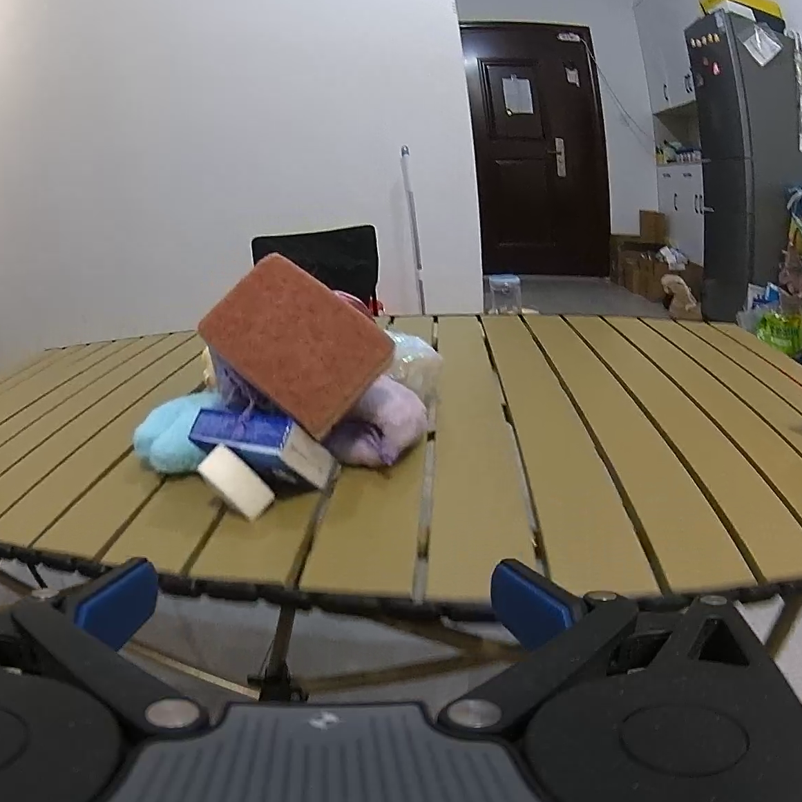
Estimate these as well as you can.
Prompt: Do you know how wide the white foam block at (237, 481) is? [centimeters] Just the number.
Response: 2.4

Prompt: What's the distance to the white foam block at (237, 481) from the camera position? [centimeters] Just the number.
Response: 28.7

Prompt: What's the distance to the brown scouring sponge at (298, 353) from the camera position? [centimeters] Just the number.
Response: 28.7

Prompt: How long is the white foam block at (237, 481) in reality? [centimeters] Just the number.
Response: 4.6

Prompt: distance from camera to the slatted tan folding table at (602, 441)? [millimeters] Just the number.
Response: 330

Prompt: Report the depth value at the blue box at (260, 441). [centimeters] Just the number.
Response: 28.4

